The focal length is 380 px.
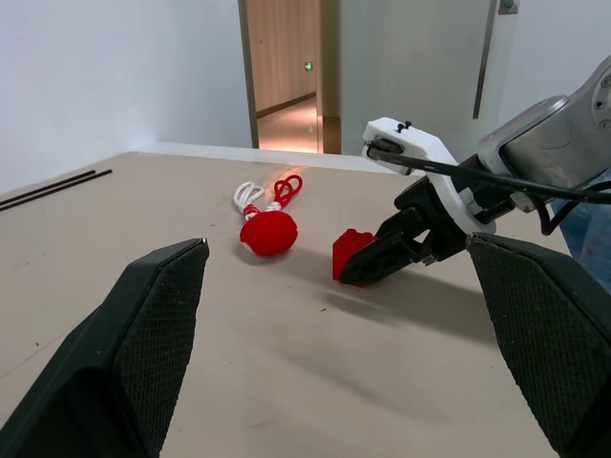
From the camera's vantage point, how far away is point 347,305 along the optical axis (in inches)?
11.49

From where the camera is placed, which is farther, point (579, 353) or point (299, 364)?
point (299, 364)

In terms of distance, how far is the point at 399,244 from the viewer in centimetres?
27.6

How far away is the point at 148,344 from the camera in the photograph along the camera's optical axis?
0.067 meters

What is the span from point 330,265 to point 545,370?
277mm

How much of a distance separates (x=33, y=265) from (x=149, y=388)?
0.388 m

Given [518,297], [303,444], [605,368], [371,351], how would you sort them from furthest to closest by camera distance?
[371,351] → [303,444] → [518,297] → [605,368]

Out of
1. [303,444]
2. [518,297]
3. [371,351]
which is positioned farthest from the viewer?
[371,351]

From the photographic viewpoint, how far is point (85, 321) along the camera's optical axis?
0.215 ft

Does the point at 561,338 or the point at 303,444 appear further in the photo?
the point at 303,444

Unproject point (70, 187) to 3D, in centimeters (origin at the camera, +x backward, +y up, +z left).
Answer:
(-60.1, 6.5, 37.8)

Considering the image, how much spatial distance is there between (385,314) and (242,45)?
995 mm

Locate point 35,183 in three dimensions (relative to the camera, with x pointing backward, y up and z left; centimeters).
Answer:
(-62.2, 7.3, 44.9)

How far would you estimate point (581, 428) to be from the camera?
0.202 feet

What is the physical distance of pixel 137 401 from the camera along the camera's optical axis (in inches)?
2.48

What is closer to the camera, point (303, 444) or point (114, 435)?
point (114, 435)

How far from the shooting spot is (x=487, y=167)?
251 millimetres

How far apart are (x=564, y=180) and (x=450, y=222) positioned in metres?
0.072

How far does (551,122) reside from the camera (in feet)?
0.731

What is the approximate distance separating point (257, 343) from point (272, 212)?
0.471ft

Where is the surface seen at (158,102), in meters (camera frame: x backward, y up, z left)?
(-0.827, 0.277, 0.321)

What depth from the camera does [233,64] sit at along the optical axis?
40.55 inches

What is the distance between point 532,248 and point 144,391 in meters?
0.082
